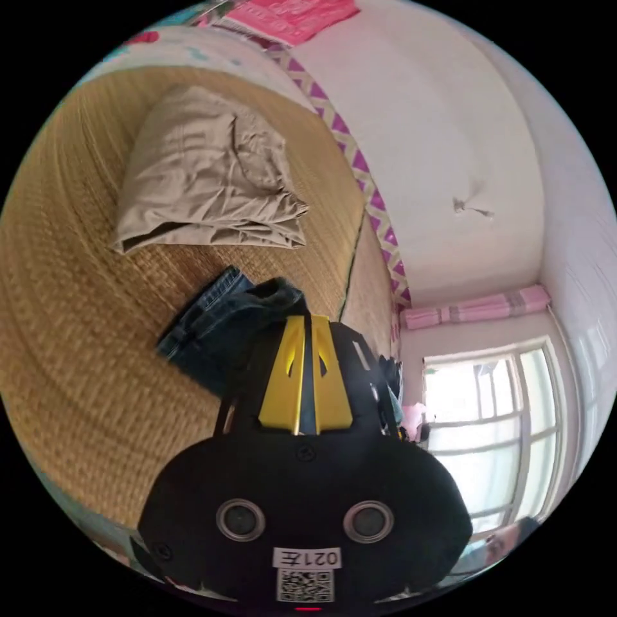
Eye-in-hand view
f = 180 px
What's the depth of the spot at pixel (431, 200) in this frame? approx. 5.0 ft
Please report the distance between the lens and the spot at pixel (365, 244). approx. 4.6 ft
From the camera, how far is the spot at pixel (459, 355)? approx. 6.2 ft
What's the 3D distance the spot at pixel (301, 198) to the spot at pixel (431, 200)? approx. 6.1 ft
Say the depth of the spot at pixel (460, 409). approx. 5.3 ft
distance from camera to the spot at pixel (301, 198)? approx. 2.0 ft
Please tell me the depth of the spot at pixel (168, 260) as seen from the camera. approx. 0.7 ft
